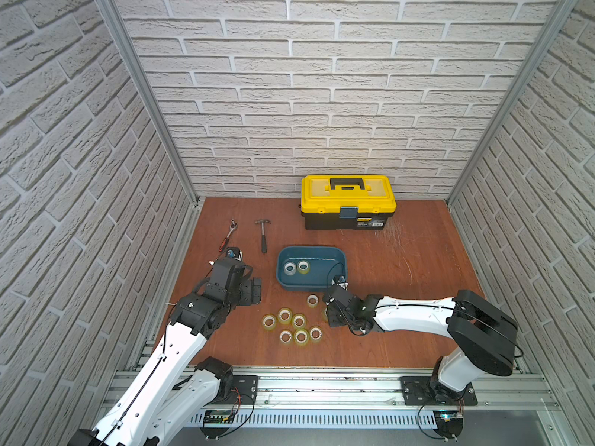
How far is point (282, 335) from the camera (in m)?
0.845
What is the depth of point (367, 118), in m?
0.971
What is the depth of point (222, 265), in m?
0.556
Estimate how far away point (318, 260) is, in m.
1.030
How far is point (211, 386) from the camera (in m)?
0.615
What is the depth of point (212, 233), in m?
1.106
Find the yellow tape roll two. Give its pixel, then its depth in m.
(268, 322), 0.874 m
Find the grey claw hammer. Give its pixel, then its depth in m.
(263, 222), 1.140 m
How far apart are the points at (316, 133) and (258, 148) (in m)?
0.237
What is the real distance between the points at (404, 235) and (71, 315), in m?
1.074
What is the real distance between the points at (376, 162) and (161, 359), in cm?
98.2
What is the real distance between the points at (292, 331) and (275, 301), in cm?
12.4
